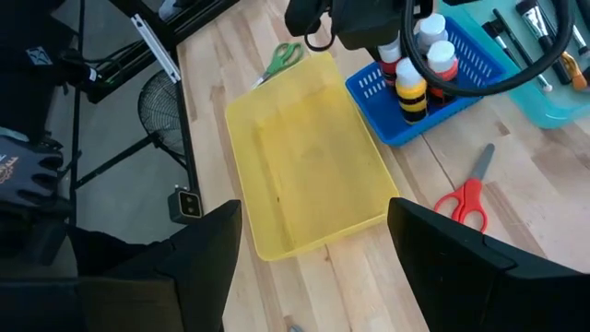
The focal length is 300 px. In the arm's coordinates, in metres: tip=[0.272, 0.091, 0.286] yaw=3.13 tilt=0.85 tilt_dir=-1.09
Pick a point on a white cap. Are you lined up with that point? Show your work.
White cap: at (441, 56)
Where the gripper would land if lowered straight down: (421, 259)
Gap right in the image: about 0.060 m
Gap up in the image: about 0.199 m
Image right, in the arm's axes = (cos(yaw), sin(yaw)) = (cos(3.13), sin(3.13)) = (-1.000, 0.012)
Image up, in the arm's axes = (-sin(yaw), cos(yaw)) = (-0.012, -1.000)
Move = gap right * image right + gap up * image up = 0.060 * (-1.000, 0.012) + 0.199 * (-0.012, -1.000) = (-0.062, -0.198) m
Goal = tip + move = (0.272, 0.091) + (-0.062, -0.198) = (0.210, -0.107) m
Distance to move = sqrt((-0.062)^2 + (-0.198)^2) = 0.207 m
Lined up (within 0.02 m)? 0.207 >= 0.02, so no
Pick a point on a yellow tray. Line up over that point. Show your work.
Yellow tray: at (318, 187)
Where the gripper would land if lowered straight down: (421, 259)
Gap right in the image: about -0.127 m
Gap up in the image: about 0.105 m
Image right, in the arm's axes = (cos(yaw), sin(yaw)) = (cos(3.13), sin(3.13)) = (-1.000, 0.012)
Image up, in the arm's axes = (-sin(yaw), cos(yaw)) = (-0.012, -1.000)
Move = gap right * image right + gap up * image up = -0.127 * (-1.000, 0.012) + 0.105 * (-0.012, -1.000) = (0.126, -0.107) m
Goal = tip + move = (0.272, 0.091) + (0.126, -0.107) = (0.398, -0.016) m
Distance to move = sqrt(0.126^2 + (-0.107)^2) = 0.165 m
Lined up to begin with (within 0.02 m)? 0.165 >= 0.02, so no
